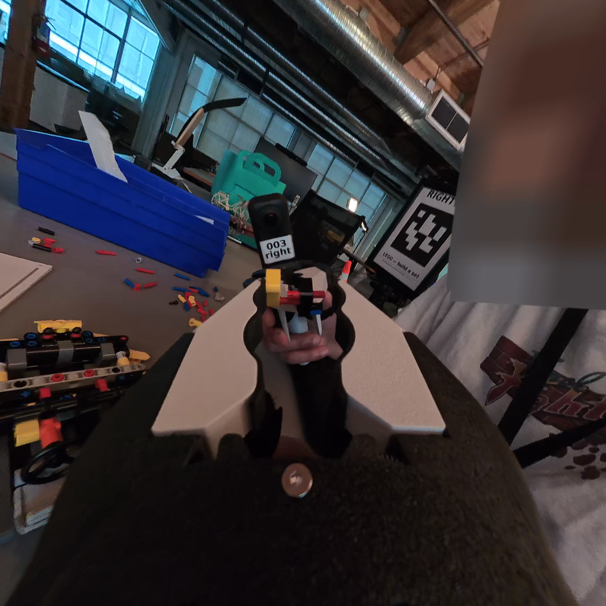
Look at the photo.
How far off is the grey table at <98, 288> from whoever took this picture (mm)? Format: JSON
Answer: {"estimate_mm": 302}
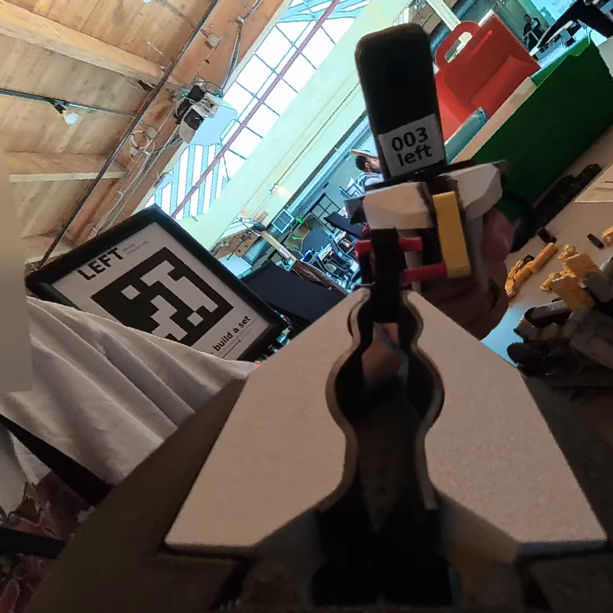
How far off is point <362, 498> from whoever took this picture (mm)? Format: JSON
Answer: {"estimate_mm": 300}
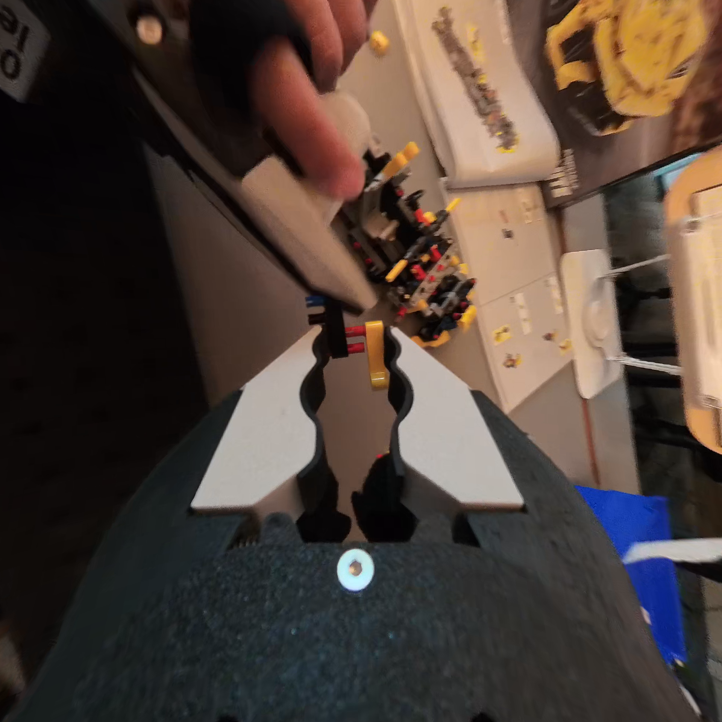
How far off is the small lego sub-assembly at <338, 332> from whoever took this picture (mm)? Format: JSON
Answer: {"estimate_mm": 139}
